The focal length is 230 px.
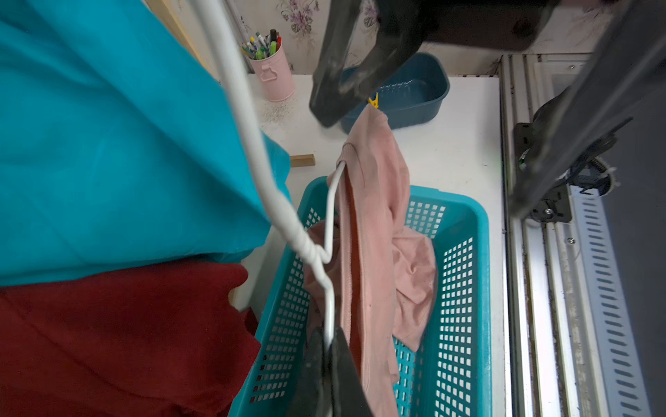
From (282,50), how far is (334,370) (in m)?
0.66

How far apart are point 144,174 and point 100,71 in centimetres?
5.1

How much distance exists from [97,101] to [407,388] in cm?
41.5

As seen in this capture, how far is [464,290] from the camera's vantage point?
0.988 ft

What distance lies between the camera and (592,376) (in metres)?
0.30

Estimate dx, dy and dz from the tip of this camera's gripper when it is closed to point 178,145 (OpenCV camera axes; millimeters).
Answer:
(-64, -74, 4)

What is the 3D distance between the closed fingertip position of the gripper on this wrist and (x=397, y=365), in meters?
0.28

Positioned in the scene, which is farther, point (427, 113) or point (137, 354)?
point (427, 113)

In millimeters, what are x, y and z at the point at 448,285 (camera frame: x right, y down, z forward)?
(176, 110, 344)

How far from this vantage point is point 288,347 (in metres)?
0.34

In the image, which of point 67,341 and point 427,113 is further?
point 427,113

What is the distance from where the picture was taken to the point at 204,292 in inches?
8.36

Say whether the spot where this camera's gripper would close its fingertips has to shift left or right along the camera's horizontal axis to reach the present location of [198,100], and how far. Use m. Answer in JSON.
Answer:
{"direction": "left", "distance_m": 0.056}

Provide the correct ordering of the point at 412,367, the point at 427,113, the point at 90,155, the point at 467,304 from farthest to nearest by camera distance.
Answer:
the point at 427,113 → the point at 412,367 → the point at 467,304 → the point at 90,155

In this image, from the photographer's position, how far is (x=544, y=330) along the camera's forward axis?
330 millimetres

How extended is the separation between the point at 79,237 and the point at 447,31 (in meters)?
0.20

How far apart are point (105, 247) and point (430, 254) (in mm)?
379

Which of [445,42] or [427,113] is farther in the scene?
[427,113]

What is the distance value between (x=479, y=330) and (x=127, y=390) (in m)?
0.32

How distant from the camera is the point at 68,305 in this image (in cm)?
12.1

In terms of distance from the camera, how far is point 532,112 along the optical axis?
491 mm

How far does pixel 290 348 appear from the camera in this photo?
349 millimetres

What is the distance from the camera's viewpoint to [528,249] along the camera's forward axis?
380mm

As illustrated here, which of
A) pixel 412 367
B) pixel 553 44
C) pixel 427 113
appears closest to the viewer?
pixel 412 367

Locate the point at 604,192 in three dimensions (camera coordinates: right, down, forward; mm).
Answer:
(466, -21, 394)

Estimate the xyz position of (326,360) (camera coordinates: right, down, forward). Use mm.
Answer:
(-1, 47, 75)

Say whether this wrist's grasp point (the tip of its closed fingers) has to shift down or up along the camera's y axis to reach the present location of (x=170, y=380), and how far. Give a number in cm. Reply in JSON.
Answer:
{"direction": "down", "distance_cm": 7.2}
